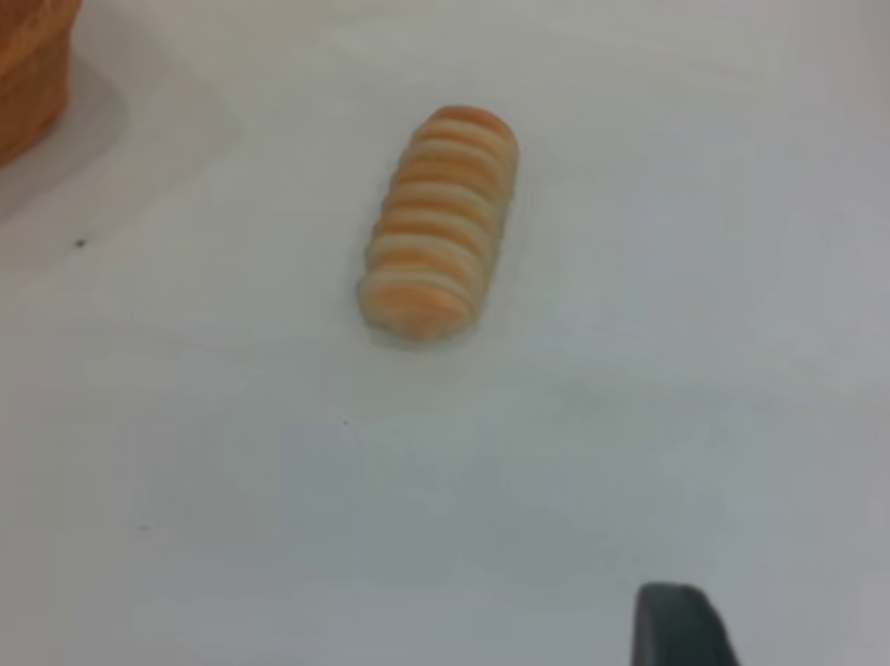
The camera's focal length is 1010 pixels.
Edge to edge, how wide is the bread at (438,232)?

5.9 centimeters

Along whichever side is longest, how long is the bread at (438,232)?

12.7 centimeters

